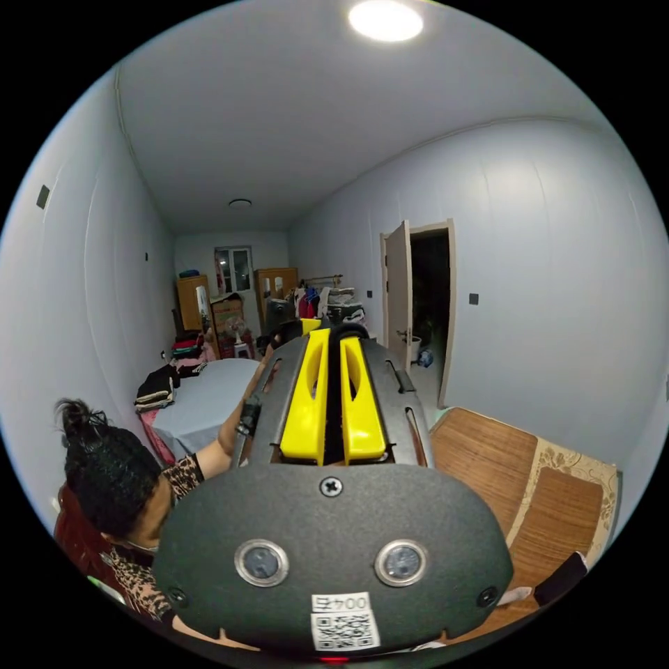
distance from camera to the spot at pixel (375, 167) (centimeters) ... 211.0
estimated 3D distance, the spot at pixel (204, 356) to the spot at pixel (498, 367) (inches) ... 162.8
